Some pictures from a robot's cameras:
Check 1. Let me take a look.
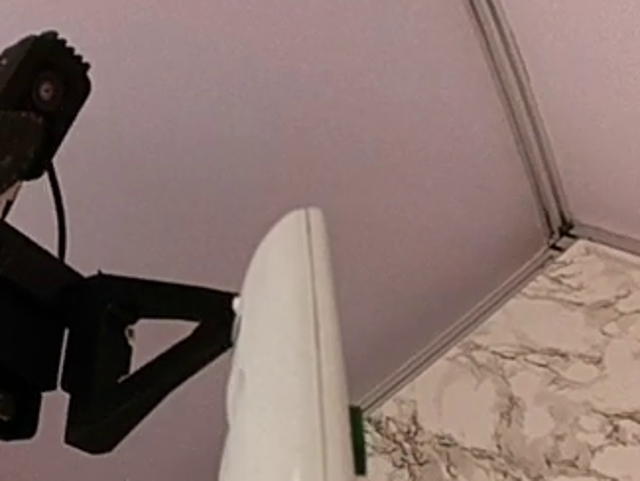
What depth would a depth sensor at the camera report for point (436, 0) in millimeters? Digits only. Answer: 756
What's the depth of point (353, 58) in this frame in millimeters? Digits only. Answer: 719
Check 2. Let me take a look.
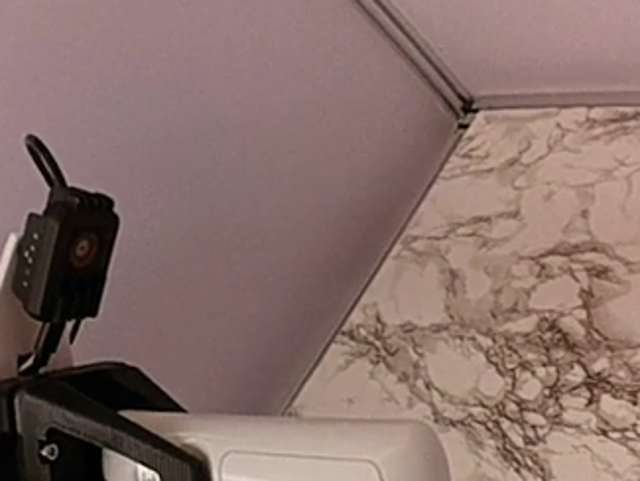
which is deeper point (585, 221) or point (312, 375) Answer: point (312, 375)
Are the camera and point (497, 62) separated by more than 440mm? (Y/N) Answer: Y
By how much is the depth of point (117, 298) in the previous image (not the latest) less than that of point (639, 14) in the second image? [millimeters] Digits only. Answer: 390
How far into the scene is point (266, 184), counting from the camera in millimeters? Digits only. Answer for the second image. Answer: 836
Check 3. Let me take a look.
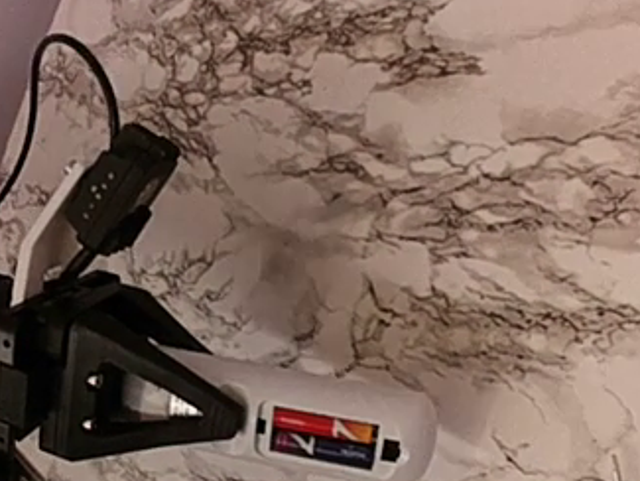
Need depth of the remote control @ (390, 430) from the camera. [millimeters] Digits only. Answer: 278
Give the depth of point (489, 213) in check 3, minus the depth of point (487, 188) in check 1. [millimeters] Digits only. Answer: -492
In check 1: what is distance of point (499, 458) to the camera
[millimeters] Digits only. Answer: 582
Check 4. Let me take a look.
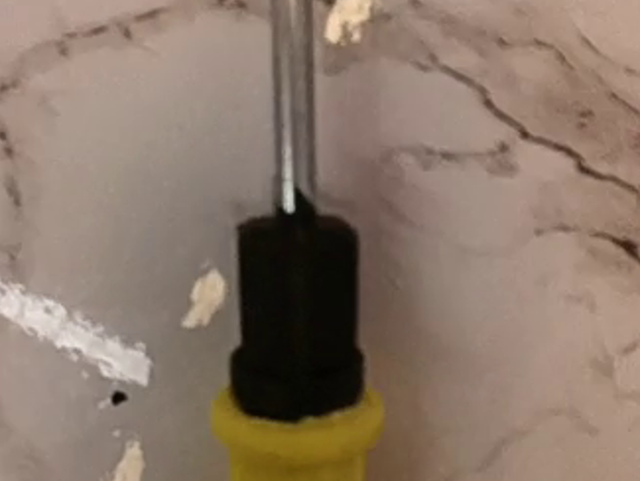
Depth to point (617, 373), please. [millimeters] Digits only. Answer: 81
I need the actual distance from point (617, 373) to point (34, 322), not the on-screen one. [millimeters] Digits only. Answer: 75
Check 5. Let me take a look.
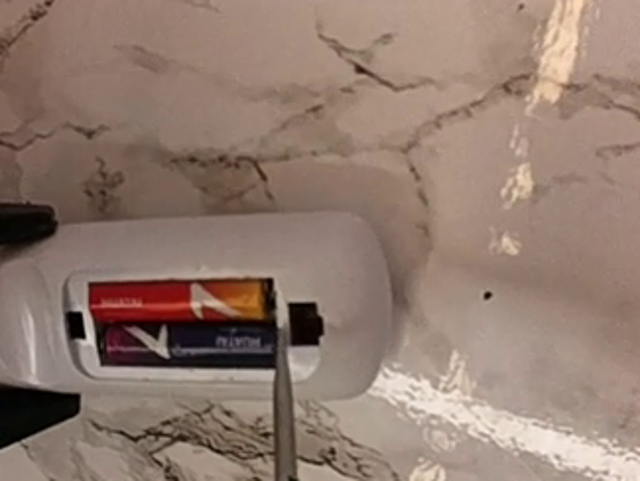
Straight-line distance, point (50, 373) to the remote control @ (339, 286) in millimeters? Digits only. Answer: 75
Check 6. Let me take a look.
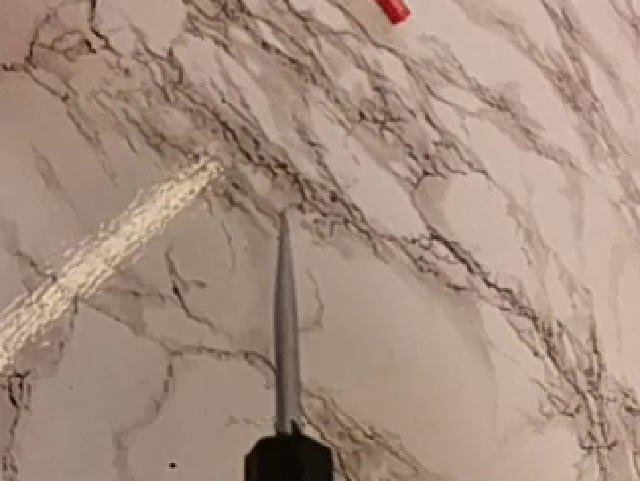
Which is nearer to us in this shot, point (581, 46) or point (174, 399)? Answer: point (174, 399)
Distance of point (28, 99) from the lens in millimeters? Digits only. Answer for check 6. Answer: 232
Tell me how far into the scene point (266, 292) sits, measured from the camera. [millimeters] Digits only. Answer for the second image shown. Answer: 845
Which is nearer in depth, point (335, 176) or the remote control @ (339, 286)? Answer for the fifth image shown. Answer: remote control @ (339, 286)
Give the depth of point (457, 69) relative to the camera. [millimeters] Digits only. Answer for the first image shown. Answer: 787
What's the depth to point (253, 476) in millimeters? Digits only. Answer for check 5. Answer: 197
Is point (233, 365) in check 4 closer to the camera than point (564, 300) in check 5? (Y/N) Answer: Y
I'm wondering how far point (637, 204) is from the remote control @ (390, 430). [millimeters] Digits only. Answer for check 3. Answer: 156
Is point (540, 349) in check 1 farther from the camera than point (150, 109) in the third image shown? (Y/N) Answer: Y
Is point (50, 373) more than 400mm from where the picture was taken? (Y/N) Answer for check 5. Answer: N
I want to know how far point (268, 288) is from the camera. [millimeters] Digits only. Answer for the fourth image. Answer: 66
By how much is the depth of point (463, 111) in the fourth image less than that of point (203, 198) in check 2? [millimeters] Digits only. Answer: 719
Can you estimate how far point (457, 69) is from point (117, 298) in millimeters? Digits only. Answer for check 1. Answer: 641
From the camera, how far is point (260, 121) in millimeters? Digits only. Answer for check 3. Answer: 461
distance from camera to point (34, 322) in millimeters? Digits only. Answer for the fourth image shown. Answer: 81
